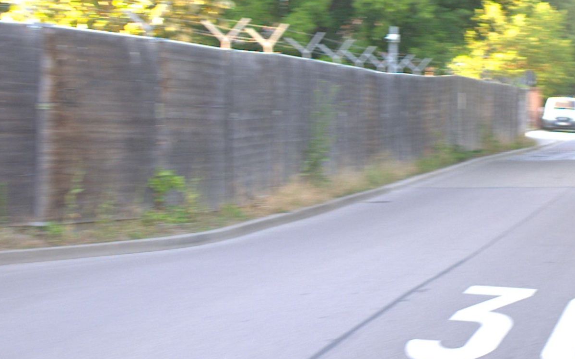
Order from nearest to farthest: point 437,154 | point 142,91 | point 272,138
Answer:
point 142,91
point 272,138
point 437,154

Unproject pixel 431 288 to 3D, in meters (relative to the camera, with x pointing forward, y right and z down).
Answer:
(13.30, 1.17, 0.87)

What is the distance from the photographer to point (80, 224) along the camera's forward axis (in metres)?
17.2

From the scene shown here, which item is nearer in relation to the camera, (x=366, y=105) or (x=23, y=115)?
(x=23, y=115)

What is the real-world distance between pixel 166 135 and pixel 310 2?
1999 cm

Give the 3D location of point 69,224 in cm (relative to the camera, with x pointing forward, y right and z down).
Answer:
(1697, -225, 46)

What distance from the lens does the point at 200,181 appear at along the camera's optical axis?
1980 cm

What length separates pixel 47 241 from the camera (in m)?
16.6

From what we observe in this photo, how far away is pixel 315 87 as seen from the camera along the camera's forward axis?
2513 cm

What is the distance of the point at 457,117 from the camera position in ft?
134

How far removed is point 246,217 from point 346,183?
19.3ft

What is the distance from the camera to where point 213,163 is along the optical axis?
20.2 metres

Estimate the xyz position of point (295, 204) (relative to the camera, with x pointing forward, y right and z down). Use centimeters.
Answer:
(2264, 11, 34)

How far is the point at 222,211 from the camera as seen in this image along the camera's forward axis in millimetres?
20207

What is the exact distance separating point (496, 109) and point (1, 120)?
1332 inches

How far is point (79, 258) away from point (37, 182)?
91 cm

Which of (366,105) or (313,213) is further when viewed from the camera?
(366,105)

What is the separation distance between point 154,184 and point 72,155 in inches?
62.1

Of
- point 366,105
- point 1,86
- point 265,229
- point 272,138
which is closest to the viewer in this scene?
point 1,86

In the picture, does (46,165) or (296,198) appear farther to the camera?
(296,198)

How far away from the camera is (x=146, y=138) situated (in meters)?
18.5

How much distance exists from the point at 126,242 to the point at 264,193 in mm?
5161

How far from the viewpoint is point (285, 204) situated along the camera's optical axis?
73.6 feet
